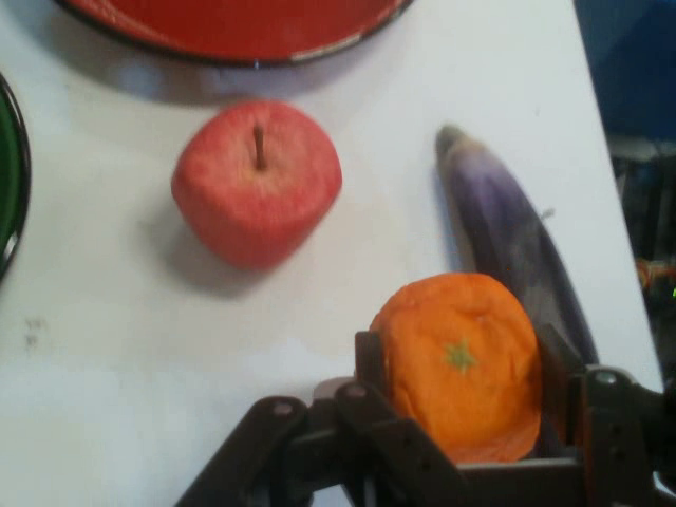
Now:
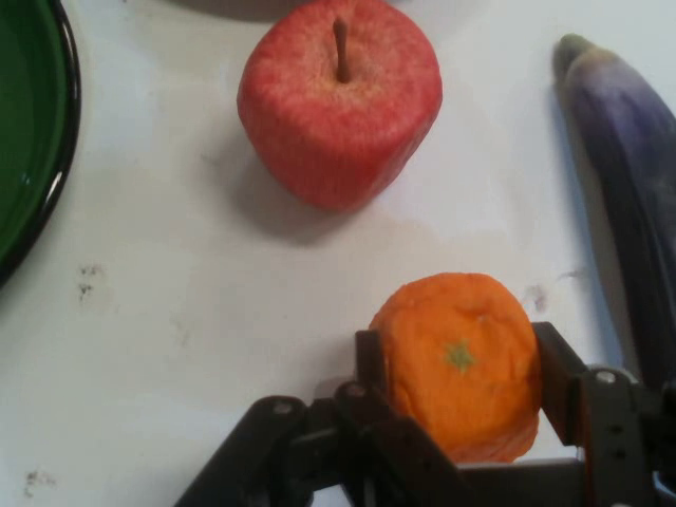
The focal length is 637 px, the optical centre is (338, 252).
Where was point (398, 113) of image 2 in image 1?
[305, 199]
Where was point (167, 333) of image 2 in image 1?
[106, 378]
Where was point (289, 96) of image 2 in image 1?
[217, 184]
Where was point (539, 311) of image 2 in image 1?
hidden
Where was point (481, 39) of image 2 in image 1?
[378, 125]
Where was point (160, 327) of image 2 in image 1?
[99, 373]
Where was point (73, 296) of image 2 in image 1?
[20, 346]
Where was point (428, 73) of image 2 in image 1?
[329, 166]
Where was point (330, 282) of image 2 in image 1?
[249, 331]
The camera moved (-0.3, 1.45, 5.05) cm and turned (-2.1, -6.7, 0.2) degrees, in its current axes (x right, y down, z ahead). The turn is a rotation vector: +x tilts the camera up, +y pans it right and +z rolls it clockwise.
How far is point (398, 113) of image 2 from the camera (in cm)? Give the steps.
Match in image 1: (305, 199)
Lens distortion: small
With the camera's turn undone = (305, 199) rotated by (2.1, 6.7, -0.2) degrees = (379, 175)
Disparity in y = 175 - 113 = 62 px
Pixels from centre = 175 - 252 = -77 px
Depth = (focal length * move down - pixels from centre * move ahead) / disparity = (637 * 1.45 - (-77) * 5.05) / 62 = (923.65 - (-388.85)) / 62 = 1312.5 / 62 = 21.2 cm
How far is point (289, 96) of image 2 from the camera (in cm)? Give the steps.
Match in image 1: (217, 184)
Lens distortion: small
With the camera's turn undone = (217, 184) rotated by (2.1, 6.7, -0.2) degrees = (292, 162)
Disparity in y = 162 - 96 = 66 px
Pixels from centre = 162 - 252 = -90 px
Depth = (focal length * move down - pixels from centre * move ahead) / disparity = (637 * 1.45 - (-90) * 5.05) / 66 = (923.65 - (-454.5)) / 66 = 1378.15 / 66 = 20.9 cm
